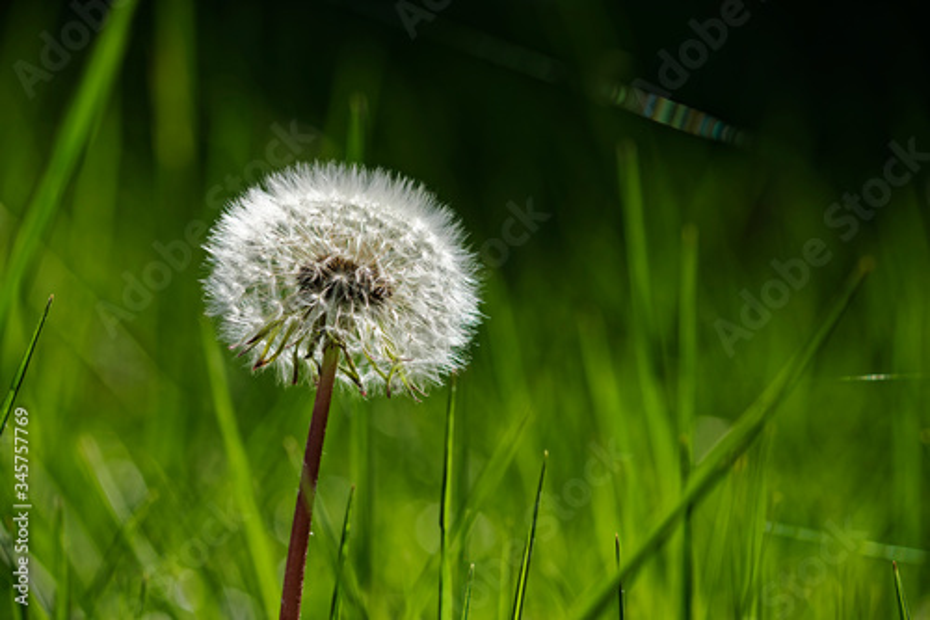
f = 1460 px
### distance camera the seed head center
Roughly 22.6 cm

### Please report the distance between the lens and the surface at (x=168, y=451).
Roughly 32.9 cm

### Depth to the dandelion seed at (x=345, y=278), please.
Roughly 22.6 cm

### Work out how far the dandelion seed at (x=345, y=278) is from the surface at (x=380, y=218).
Roughly 1.6 cm

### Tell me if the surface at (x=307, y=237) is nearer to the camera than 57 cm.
Yep

